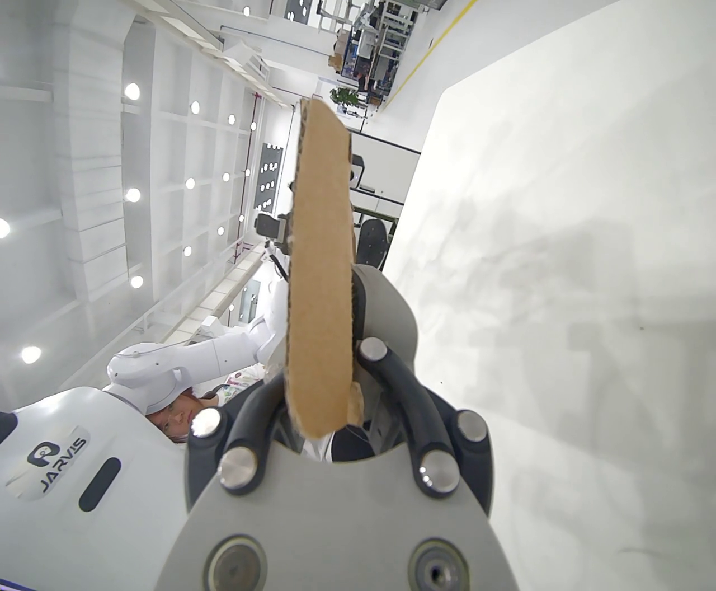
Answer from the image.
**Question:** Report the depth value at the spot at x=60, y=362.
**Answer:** about 3.48 m

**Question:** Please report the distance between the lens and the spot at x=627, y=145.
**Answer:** about 0.15 m

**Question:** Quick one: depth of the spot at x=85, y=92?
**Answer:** about 3.06 m

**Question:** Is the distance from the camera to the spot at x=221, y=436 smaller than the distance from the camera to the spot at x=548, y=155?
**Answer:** yes

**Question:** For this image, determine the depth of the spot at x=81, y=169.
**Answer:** about 3.34 m

